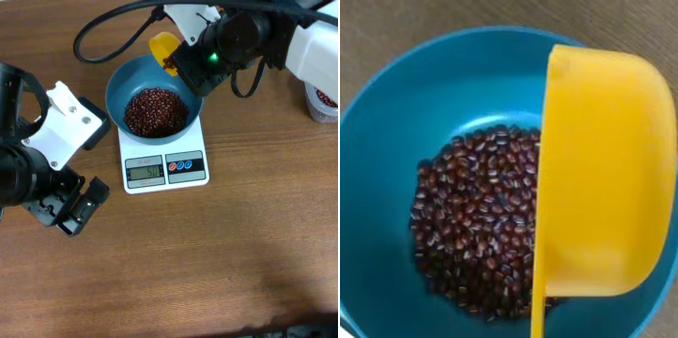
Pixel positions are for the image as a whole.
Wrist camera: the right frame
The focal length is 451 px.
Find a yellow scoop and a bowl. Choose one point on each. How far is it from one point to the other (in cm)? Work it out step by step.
Yellow scoop: at (606, 170), depth ≈ 9.9 cm
Bowl: at (369, 183), depth ≈ 23.5 cm
Difference in the image plane ≈ 10.5 cm
Depth difference = 23.5 − 9.9 = 13.6 cm
Straight-line distance = √(difference in the image plane² + depth difference²) = √(10.5² + 13.6²) = 17.2 cm
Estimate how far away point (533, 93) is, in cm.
25.5
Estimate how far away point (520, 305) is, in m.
0.255
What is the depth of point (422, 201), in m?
0.262
